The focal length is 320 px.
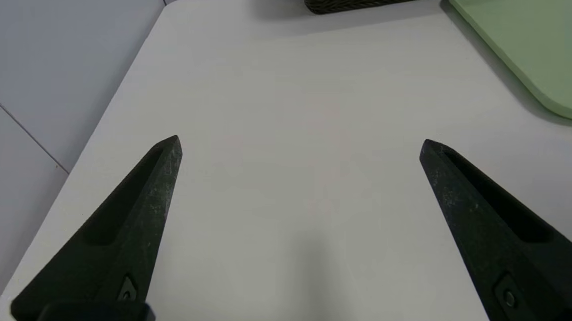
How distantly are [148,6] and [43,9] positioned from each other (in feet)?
0.807

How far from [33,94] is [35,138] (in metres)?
0.041

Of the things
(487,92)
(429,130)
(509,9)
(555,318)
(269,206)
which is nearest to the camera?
(555,318)

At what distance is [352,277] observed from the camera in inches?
7.92

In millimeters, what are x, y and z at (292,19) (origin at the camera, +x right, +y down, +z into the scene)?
(9, -200, 454)

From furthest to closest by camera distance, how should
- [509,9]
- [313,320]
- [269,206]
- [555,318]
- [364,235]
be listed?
[509,9]
[269,206]
[364,235]
[313,320]
[555,318]

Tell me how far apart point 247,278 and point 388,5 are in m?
0.400

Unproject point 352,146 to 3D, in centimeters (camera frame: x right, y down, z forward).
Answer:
(5.6, -1.1, 27.4)

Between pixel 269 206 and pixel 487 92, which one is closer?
pixel 269 206

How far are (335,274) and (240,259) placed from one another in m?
0.064

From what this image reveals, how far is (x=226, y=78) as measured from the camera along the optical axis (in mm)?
376

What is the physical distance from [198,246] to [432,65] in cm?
28.4

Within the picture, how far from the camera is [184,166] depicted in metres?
0.289

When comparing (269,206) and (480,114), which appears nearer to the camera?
(269,206)

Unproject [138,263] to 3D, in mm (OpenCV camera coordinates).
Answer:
(-38, 27, 82)

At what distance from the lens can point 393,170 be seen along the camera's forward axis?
0.252 m

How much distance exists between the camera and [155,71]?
1.354 feet

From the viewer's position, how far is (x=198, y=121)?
32.9cm

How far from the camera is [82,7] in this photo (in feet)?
1.173

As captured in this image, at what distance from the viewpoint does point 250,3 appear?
0.513m

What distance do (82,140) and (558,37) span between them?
504 millimetres

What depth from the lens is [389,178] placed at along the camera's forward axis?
0.247 metres

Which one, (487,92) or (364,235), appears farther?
(487,92)
